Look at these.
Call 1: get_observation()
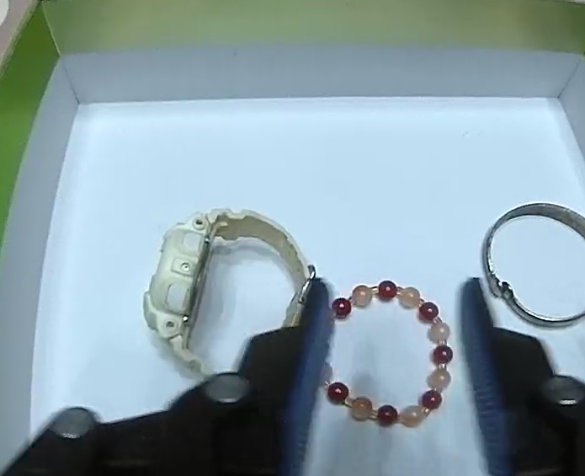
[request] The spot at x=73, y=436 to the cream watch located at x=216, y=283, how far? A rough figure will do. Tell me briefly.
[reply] Roughly 14cm in a straight line.
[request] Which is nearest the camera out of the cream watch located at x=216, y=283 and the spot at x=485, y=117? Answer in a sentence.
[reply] The cream watch located at x=216, y=283 sits closer.
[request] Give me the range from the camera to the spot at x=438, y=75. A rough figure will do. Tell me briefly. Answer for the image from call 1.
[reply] Somewhere near 24cm.
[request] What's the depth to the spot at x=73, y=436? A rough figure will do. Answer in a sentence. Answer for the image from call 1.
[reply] It's about 7cm away.
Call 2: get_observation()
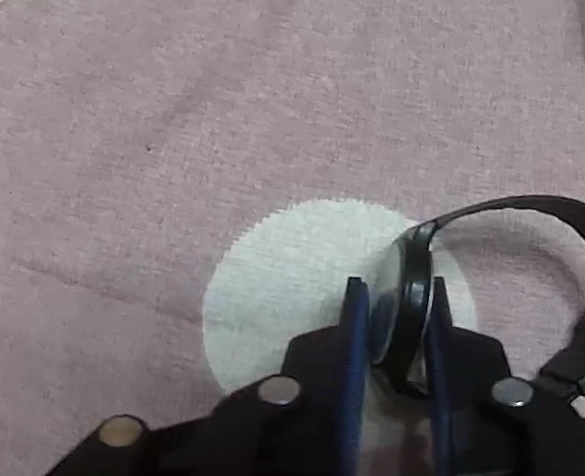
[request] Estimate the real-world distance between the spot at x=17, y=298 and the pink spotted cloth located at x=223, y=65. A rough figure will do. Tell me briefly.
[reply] Roughly 10cm in a straight line.
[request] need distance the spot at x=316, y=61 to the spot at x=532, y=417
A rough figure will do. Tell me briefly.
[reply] roughly 13cm
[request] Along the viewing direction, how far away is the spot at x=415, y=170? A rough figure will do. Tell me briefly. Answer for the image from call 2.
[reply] 15cm.
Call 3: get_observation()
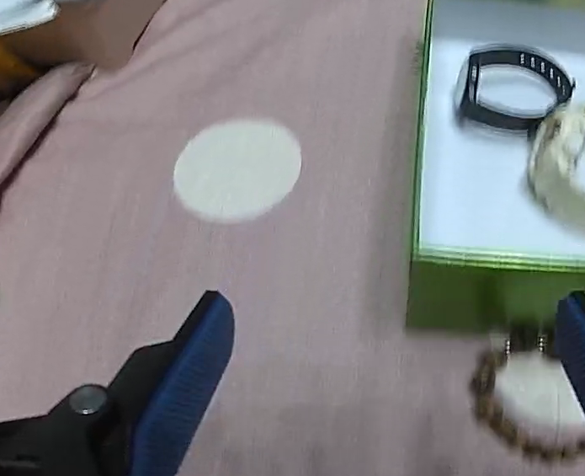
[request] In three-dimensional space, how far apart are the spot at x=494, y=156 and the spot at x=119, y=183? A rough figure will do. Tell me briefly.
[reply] ~21cm
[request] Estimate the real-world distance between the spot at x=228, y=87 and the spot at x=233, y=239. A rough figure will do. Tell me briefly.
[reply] About 11cm.
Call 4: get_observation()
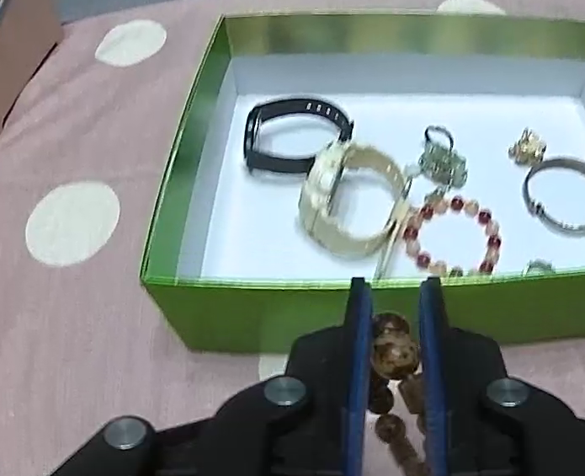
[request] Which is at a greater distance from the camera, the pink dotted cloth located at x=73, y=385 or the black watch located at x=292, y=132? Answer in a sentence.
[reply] I'd go with the black watch.
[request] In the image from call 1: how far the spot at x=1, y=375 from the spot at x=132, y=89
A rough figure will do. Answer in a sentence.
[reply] My estimate is 15cm.
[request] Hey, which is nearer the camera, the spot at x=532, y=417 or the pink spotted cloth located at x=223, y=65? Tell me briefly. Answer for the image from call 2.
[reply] Looks like the spot at x=532, y=417.
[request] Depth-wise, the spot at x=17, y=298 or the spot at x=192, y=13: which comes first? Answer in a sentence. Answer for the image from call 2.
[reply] The spot at x=17, y=298 is closer.
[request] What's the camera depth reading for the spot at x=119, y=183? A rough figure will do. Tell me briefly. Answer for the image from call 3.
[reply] 29cm or so.
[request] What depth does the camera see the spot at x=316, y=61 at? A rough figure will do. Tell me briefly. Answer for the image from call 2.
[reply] Around 16cm.
